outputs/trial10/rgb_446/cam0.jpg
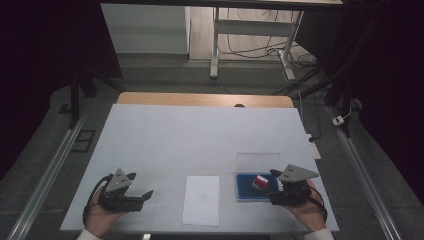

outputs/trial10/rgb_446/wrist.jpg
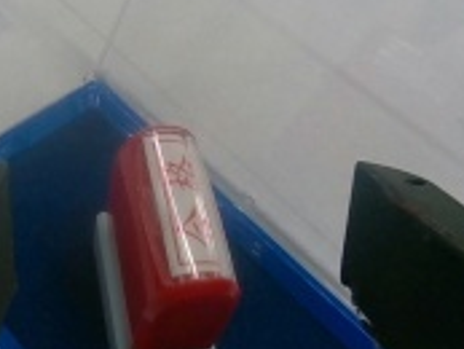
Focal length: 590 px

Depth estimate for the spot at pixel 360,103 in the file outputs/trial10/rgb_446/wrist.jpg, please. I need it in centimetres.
Approx. 19.3 centimeters

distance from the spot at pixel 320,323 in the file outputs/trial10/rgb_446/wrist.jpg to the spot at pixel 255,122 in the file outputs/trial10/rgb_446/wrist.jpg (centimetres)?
Approx. 8.3 centimeters

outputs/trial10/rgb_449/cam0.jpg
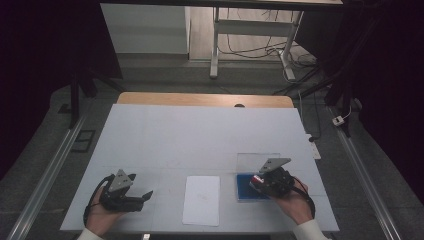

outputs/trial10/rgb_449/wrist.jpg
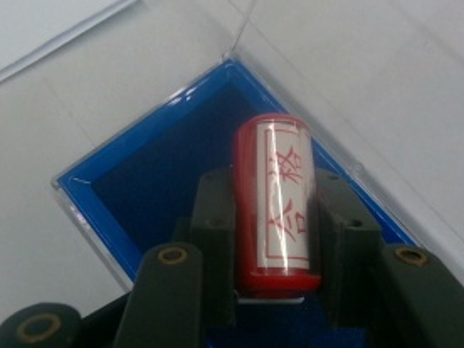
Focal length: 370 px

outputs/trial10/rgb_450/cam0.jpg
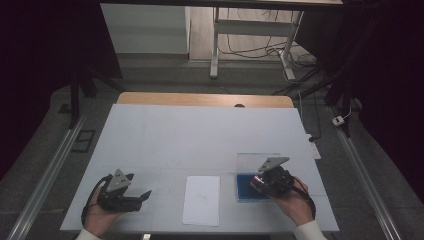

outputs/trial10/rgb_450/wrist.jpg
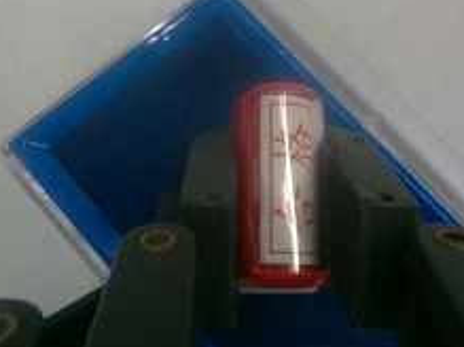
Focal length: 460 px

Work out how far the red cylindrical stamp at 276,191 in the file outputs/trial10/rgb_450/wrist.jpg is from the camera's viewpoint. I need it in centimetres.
Approx. 9.1 centimeters

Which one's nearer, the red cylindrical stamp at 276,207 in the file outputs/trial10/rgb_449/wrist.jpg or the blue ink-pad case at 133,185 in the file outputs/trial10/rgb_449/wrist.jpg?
The red cylindrical stamp

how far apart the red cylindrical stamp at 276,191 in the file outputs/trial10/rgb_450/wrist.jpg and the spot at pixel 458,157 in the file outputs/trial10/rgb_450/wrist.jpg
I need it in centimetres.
Approx. 9.6 centimeters

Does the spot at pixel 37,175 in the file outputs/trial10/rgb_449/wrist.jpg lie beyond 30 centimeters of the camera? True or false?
False

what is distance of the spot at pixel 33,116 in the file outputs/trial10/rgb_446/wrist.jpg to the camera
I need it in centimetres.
Approx. 18.1 centimeters

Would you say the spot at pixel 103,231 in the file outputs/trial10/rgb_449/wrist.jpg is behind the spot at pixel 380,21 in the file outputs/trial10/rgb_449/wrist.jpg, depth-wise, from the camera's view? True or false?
False

